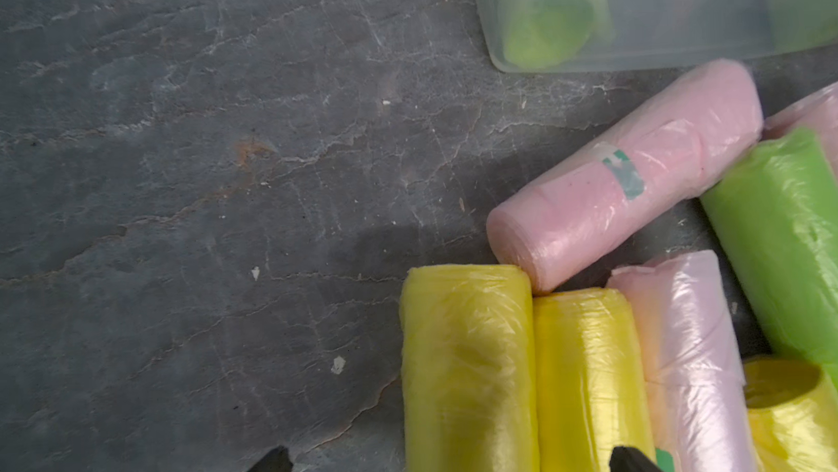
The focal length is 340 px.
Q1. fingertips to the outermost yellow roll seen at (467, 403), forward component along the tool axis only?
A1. Around 3.4 centimetres to go.

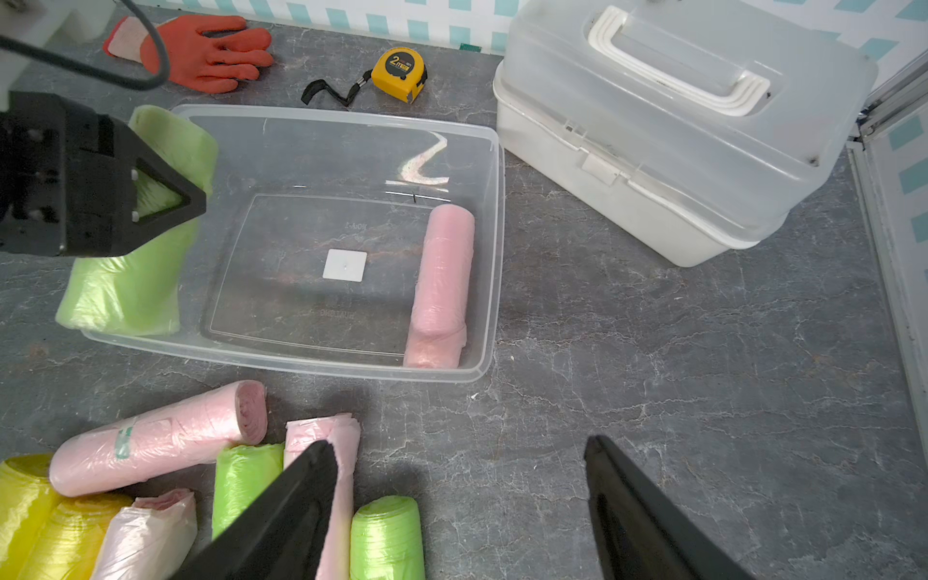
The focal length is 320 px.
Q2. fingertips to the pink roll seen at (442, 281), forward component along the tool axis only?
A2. Around 19.2 centimetres to go.

